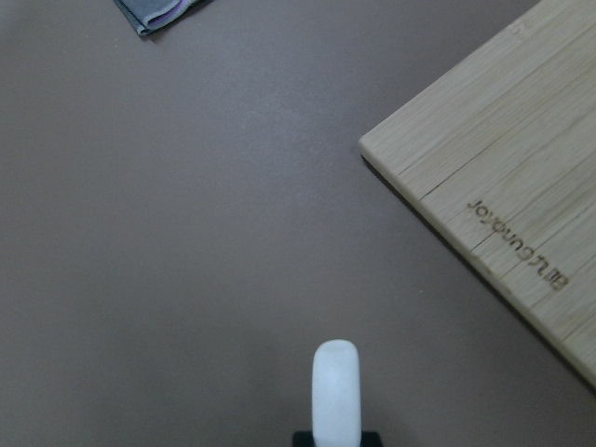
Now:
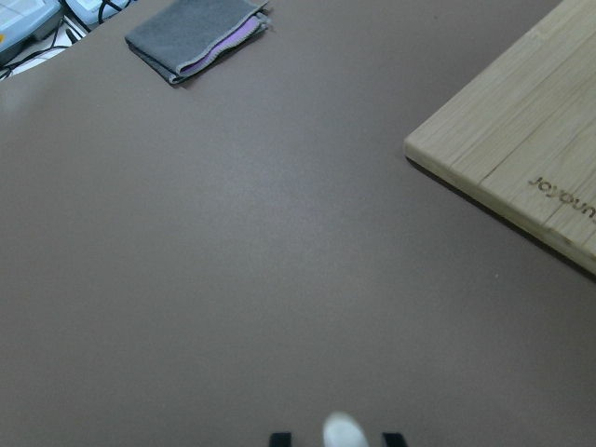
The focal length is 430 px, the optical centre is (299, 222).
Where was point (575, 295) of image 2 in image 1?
[487, 321]
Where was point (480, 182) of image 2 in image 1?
[421, 198]
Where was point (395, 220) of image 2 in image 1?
[339, 222]
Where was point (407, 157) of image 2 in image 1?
[362, 155]
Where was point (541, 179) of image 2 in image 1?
[480, 202]
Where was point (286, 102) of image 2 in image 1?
[253, 73]
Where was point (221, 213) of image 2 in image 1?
[176, 193]
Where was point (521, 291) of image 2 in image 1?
[439, 310]
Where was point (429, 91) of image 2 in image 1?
[399, 80]
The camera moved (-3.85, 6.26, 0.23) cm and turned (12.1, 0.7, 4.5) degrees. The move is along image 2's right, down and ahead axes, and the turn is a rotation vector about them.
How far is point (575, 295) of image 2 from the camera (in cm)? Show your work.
Match in image 1: (487, 321)
Lens distortion: small
Corrected for the turn = (487, 321) rotated by (-12.1, -0.7, -4.5) degrees = (505, 406)
Parallax in y = 406 − 295 = 111 px
Pixels from centre = 406 − 222 = 184 px
Depth = (focal length × move down − pixels from centre × move ahead) / parallax = (430 × 6.26 − 184 × 0.23) / 111 = (2691.8 − 42.32) / 111 = 2649.48 / 111 = 23.9 cm
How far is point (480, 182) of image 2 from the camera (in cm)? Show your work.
Match in image 1: (421, 198)
Lens distortion: small
Corrected for the turn = (421, 198) rotated by (-12.1, -0.7, -4.5) degrees = (418, 280)
Parallax in y = 280 − 182 = 98 px
Pixels from centre = 280 − 222 = 58 px
Depth = (focal length × move down − pixels from centre × move ahead) / parallax = (430 × 6.26 − 58 × 0.23) / 98 = (2691.8 − 13.34) / 98 = 2678.46 / 98 = 27.3 cm
